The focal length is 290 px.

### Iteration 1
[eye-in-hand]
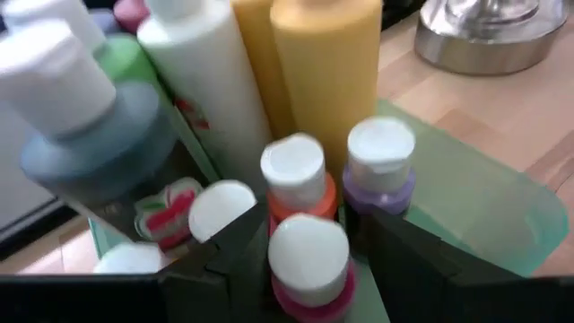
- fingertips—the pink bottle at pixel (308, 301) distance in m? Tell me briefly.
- About 0.030m straight-line.
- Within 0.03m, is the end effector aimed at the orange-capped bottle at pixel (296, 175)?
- yes

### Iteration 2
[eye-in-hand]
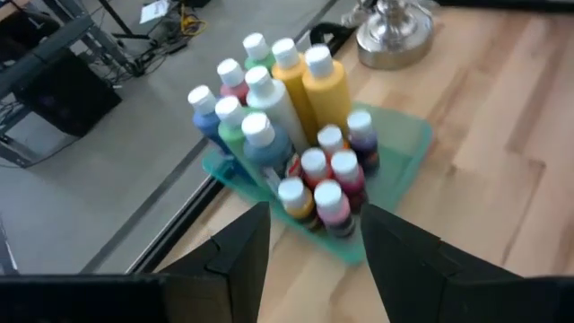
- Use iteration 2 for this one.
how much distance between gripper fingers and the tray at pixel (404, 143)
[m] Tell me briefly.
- The tray at pixel (404, 143) is 0.335m away.
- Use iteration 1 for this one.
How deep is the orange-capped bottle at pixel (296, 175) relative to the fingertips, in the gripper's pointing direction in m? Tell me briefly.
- The orange-capped bottle at pixel (296, 175) is 0.009m ahead.
